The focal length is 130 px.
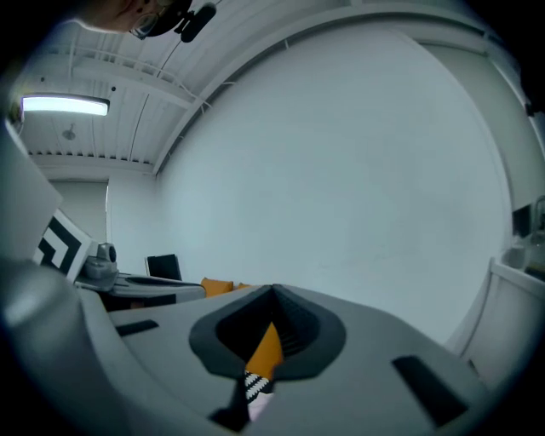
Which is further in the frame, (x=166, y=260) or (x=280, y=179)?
(x=166, y=260)

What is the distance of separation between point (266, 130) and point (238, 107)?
0.48 m

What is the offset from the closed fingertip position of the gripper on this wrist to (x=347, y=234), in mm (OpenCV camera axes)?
(332, 19, 417)

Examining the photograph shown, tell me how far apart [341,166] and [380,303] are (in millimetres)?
661

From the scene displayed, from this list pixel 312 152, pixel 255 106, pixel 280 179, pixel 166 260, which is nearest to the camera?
pixel 312 152

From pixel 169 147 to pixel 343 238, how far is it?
2530 mm

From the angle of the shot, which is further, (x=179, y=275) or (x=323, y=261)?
(x=179, y=275)

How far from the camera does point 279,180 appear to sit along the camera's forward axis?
27.31 inches

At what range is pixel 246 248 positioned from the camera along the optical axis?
815 mm

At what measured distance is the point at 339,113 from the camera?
1.686ft

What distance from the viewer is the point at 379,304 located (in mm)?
423

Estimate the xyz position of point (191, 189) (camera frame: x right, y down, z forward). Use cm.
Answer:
(-88.6, -31.0, 123.1)

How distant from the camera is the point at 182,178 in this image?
4.509 feet

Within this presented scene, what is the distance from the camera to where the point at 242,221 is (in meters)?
0.83

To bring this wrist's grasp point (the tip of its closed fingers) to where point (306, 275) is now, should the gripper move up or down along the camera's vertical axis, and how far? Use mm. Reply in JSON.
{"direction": "down", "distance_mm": 239}

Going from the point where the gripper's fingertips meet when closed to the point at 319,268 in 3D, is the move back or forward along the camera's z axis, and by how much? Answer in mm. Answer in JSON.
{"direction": "forward", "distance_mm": 474}

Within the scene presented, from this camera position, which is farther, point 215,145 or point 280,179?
point 215,145

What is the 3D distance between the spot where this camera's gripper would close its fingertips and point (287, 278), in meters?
0.63

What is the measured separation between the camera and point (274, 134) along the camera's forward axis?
0.71 metres

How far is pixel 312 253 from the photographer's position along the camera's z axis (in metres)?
0.60

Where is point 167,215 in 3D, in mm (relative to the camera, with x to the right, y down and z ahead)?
(-1664, -51, 1684)

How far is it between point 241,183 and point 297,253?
22.56 inches

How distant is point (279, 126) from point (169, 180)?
1918mm

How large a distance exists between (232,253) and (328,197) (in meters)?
0.72

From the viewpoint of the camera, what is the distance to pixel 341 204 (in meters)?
0.54

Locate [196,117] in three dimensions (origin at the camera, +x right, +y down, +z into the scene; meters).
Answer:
(-1.026, -1.334, 1.300)

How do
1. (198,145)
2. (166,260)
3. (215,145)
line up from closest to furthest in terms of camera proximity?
(215,145) < (198,145) < (166,260)
